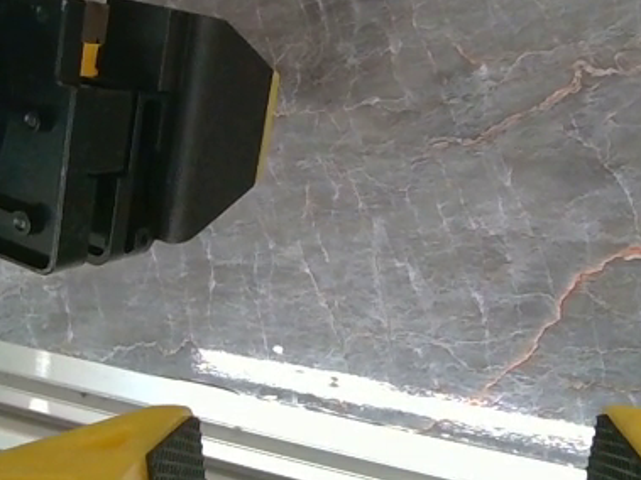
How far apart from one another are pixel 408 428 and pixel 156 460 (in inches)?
7.36

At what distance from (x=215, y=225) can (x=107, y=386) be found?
0.091m

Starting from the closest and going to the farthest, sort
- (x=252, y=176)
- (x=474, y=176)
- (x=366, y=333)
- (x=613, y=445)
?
(x=613, y=445) → (x=252, y=176) → (x=474, y=176) → (x=366, y=333)

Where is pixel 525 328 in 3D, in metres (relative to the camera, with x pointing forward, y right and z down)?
(0.235, 0.074, 0.032)

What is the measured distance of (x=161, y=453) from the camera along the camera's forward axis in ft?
0.276

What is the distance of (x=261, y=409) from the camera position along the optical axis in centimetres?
28.0

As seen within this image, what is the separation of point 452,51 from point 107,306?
185 millimetres

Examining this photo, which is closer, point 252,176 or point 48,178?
point 48,178

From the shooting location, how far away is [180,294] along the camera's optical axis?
290mm

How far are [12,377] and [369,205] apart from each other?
0.194 meters

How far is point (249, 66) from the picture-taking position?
182 mm

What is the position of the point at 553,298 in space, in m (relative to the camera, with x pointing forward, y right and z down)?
(0.230, 0.083, 0.021)

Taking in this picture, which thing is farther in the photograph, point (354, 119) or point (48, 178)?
point (354, 119)

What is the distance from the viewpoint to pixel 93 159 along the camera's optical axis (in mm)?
150

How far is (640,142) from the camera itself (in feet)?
0.704

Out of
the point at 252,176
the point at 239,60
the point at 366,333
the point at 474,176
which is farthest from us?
the point at 366,333

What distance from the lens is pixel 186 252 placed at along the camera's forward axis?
0.942ft

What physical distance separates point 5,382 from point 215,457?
113 mm

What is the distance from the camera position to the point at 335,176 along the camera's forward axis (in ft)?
0.848

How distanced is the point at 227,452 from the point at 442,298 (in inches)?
4.51

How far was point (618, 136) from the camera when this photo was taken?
0.217m

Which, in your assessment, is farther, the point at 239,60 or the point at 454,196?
the point at 454,196

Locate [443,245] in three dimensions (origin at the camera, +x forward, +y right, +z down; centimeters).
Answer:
(24.4, 4.6, 0.2)
